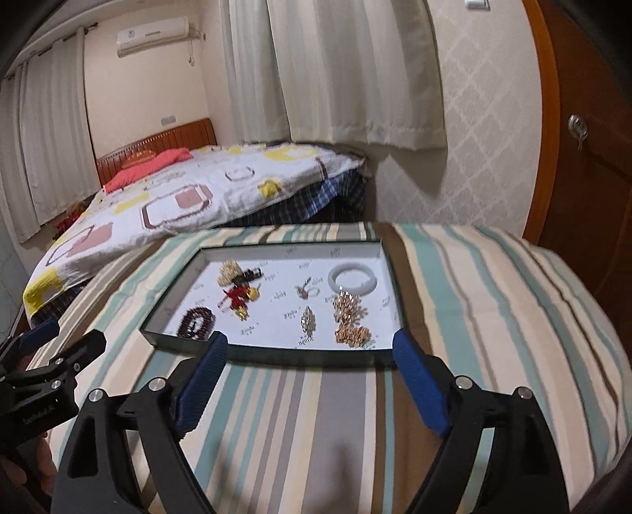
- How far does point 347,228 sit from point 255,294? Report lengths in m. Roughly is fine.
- 0.25 m
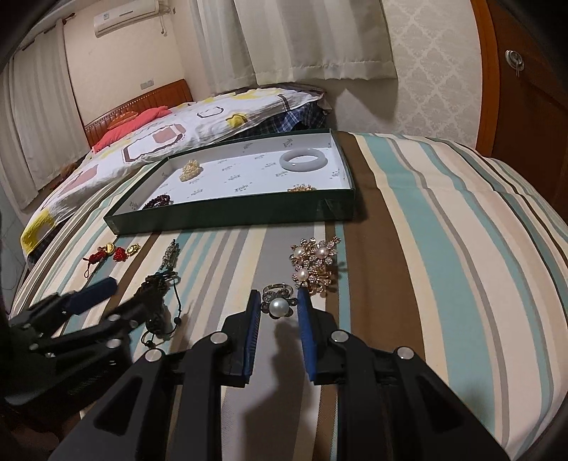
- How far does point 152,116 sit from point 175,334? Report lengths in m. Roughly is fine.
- 2.28 m
